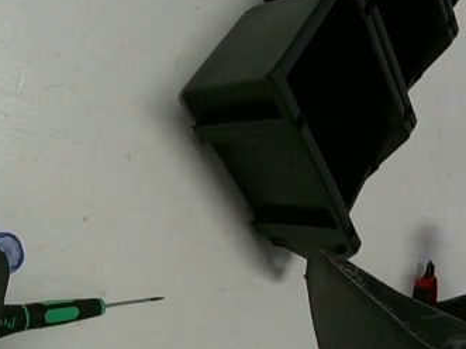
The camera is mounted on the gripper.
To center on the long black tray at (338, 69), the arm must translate right.
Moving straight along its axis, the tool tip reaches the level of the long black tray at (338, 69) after 0.243m.
